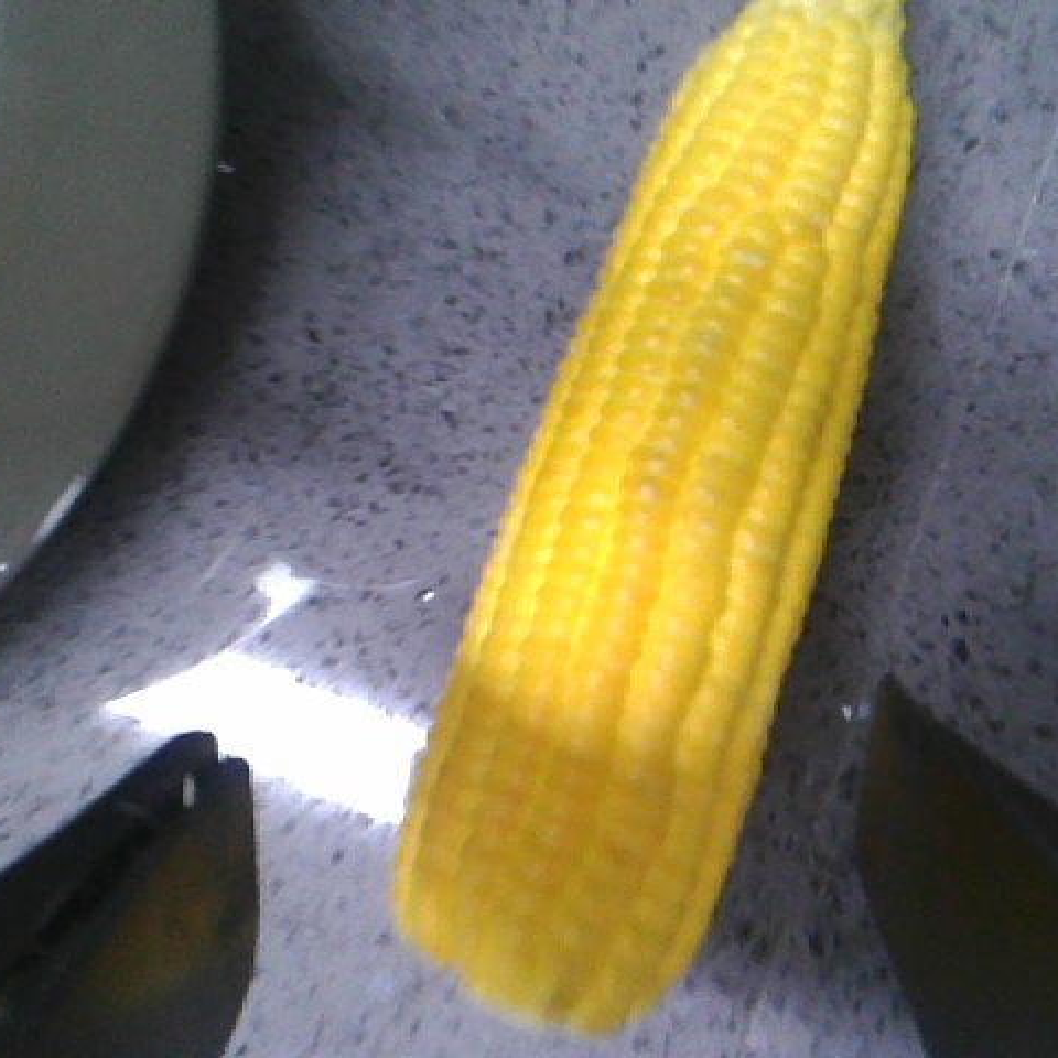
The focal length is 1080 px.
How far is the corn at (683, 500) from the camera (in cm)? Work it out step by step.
Real size: about 4.7 cm
Edge pixels: (531, 451), (823, 546)
Apparent size = sqrt((823 - 531)^2 + (546 - 451)^2) = 307 px
Distance = focal length * real size / apparent size = 1080 * 4.7 / 307 = 16.5 cm
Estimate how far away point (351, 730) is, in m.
0.203
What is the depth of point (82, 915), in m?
0.080
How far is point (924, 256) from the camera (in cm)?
20.2
